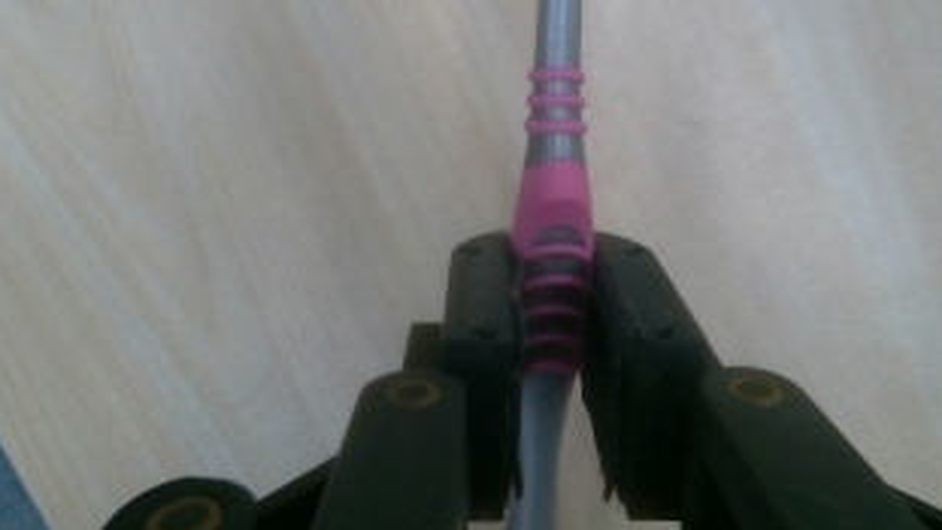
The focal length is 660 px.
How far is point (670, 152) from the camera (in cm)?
13.4
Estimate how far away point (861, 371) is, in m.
0.14
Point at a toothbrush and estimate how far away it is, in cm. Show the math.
Position in the image: (552, 234)
Edges: (512, 240), (591, 244)
Apparent size = sqrt((591 - 512)^2 + (244 - 240)^2) = 79 px
Real size: about 1.2 cm
Depth = focal length * real size / apparent size = 660 * 1.2 / 79 = 10.0 cm
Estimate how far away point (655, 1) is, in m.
0.13
